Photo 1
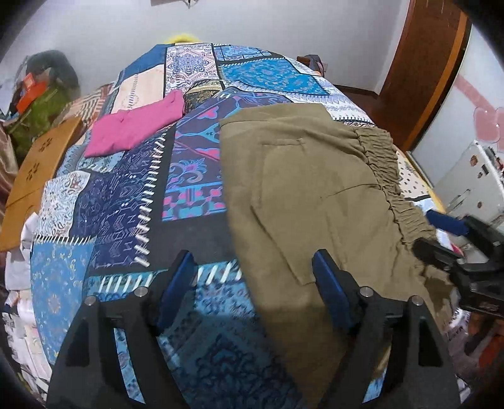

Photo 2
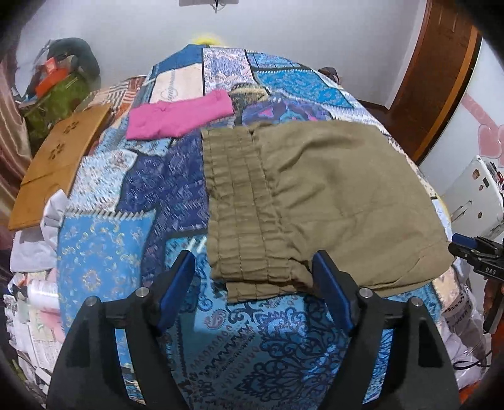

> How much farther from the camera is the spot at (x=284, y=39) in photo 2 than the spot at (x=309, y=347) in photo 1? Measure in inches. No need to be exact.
40 inches
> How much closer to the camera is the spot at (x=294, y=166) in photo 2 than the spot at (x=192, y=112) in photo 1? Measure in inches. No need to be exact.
3 inches
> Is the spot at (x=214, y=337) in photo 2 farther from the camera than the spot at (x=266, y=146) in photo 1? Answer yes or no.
no
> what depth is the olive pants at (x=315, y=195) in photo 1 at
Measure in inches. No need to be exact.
6 inches
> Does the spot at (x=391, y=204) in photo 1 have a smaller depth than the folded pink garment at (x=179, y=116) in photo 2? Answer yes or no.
yes
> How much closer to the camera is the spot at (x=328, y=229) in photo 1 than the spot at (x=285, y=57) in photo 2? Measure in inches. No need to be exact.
43 inches
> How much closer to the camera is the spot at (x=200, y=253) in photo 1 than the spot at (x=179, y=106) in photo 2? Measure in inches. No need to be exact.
12 inches
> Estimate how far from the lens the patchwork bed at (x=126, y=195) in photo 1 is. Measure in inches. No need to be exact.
7 inches
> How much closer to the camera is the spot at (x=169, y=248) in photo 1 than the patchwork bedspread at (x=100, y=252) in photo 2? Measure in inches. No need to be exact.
2 inches
